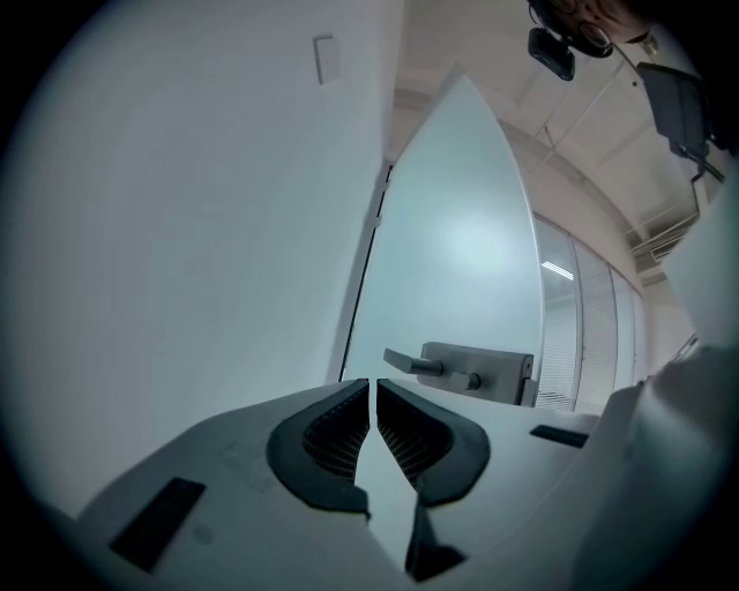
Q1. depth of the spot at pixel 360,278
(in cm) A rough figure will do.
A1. Around 99 centimeters.

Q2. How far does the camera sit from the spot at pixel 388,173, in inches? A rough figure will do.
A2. Around 47 inches.

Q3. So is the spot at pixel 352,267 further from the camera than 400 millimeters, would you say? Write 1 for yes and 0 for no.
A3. 1

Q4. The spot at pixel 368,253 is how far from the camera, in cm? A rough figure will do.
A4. Around 103 centimeters.

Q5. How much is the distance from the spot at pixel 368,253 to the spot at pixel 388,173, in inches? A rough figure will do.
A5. Around 28 inches.

